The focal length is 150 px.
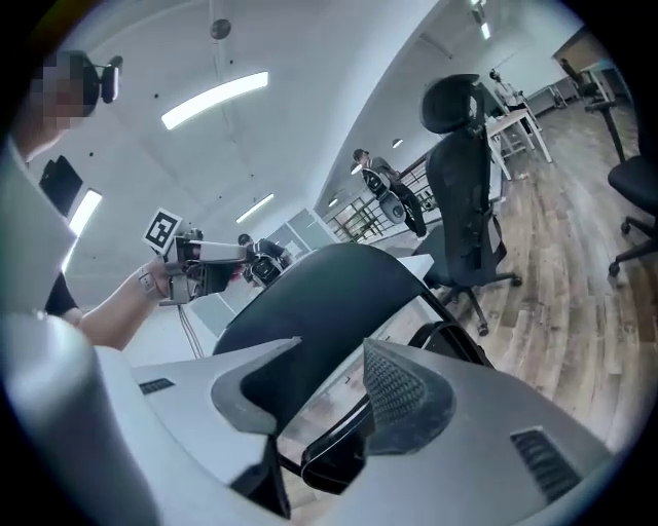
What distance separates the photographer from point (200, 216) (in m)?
3.183

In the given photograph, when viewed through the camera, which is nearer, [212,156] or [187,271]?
[187,271]

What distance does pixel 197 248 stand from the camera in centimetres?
22.2

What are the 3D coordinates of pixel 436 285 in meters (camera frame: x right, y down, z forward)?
(0.590, 0.122, 0.789)

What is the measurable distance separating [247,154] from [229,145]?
534 mm

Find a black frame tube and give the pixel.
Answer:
(330,458)

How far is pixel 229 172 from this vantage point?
2.807 m

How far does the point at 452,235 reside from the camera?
0.503 m

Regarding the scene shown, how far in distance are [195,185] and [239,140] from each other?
1268 mm

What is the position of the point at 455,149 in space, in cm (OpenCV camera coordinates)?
(35.8, -33.3, 32.0)

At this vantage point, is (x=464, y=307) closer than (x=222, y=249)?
No

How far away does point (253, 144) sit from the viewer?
8.483 feet

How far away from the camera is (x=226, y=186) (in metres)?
3.102

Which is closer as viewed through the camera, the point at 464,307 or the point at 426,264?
the point at 426,264

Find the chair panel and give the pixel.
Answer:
(319, 298)

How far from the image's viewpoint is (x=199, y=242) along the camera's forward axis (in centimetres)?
22.3

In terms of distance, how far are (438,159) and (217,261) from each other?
56.8cm

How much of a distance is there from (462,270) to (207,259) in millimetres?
888

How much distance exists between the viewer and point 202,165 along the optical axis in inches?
83.95
